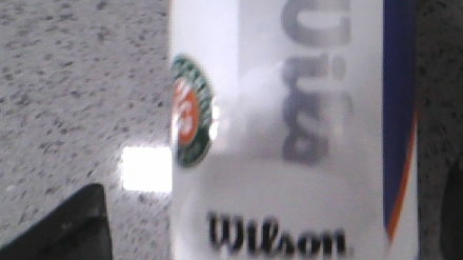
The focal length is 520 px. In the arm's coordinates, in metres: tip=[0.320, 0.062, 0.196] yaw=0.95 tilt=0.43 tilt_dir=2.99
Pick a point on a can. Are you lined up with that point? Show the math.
Can: pixel (296, 238)
Going straight down, the gripper lands at: (286, 207)
Error right in the picture ≈ 0.003 m
Error up in the picture ≈ -0.008 m
Picture right, in the arm's axes = (cos(yaw), sin(yaw)) = (cos(0.95), sin(0.95)) = (0.582, 0.813)
Picture up, in the arm's axes = (-sin(yaw), cos(yaw)) = (-0.813, 0.582)
Move = error right · picture right + error up · picture up = 0.003 · (0.582, 0.813) + (-0.008) · (-0.813, 0.582) = (0.008, -0.002) m
Goal = tip + move = (0.320, 0.062) + (0.008, -0.002) = (0.328, 0.060) m
Length of the move = √(0.008² + (-0.002)²) = 0.008 m
Lined up (within 0.02 m)? 0.008 < 0.02, so yes
